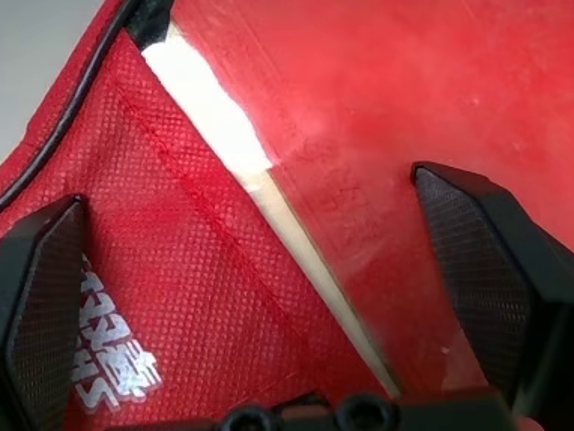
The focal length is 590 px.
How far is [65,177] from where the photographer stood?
5.44 inches

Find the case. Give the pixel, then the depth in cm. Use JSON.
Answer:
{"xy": [441, 30], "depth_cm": 14.5}

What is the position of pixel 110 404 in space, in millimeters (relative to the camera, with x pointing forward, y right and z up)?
(139, -41, -44)

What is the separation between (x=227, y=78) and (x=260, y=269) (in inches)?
1.87

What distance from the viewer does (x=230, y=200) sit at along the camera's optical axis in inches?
5.70

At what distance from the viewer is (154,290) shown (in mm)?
141

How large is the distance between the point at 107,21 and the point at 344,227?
0.253 ft

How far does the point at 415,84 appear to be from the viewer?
14.4 cm

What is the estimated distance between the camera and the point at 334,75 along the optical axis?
142 millimetres

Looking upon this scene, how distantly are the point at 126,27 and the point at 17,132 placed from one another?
0.04 meters

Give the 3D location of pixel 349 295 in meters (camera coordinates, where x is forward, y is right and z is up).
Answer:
(0.148, 0.015, -0.019)

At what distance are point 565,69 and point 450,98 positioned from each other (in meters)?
0.03

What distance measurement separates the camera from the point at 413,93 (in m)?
0.14

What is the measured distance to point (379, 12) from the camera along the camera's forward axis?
0.14 meters

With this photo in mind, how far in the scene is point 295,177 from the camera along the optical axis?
0.475 feet
